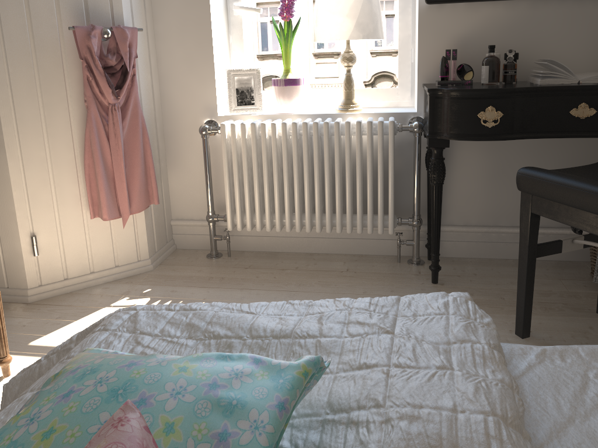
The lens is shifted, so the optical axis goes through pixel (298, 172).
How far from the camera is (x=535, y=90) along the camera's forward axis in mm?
1877

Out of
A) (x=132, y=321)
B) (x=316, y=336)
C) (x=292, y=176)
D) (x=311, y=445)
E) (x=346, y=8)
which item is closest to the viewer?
(x=311, y=445)

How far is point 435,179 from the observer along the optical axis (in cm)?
207

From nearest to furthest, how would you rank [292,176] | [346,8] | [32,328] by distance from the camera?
[32,328] < [346,8] < [292,176]

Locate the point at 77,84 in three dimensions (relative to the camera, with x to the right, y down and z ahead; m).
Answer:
(-0.92, -0.36, 2.14)

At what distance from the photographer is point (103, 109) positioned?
2.18 meters

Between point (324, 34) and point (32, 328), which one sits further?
point (324, 34)

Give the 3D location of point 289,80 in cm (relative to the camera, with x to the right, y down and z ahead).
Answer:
(-4, -44, 245)

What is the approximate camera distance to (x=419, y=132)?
225 centimetres

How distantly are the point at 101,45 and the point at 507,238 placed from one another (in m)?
1.99

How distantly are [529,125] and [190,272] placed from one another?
5.18 feet

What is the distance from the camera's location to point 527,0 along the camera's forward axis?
217 cm

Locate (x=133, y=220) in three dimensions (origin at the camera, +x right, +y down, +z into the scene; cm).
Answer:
(-76, 22, 236)

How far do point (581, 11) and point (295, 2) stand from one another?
1.28m

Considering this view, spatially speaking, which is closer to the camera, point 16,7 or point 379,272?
point 16,7

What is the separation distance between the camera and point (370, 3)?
7.43ft

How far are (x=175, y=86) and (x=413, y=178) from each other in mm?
1231

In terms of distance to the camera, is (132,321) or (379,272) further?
(379,272)

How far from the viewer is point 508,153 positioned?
7.61 feet

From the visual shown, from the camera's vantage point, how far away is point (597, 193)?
1380mm

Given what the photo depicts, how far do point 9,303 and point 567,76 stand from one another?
242 cm

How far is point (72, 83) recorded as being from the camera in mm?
2123

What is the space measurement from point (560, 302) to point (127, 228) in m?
1.84
